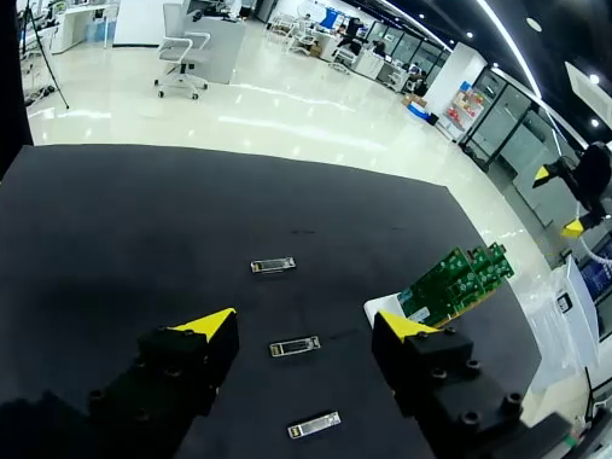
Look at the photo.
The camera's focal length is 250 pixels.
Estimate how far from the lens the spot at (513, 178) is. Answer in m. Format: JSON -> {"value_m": 4.08}
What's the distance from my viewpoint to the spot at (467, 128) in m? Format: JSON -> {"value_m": 4.74}
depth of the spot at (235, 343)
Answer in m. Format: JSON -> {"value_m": 0.10}
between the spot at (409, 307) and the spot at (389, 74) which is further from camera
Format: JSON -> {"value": "spot at (389, 74)"}
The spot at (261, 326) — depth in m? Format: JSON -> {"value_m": 0.27}
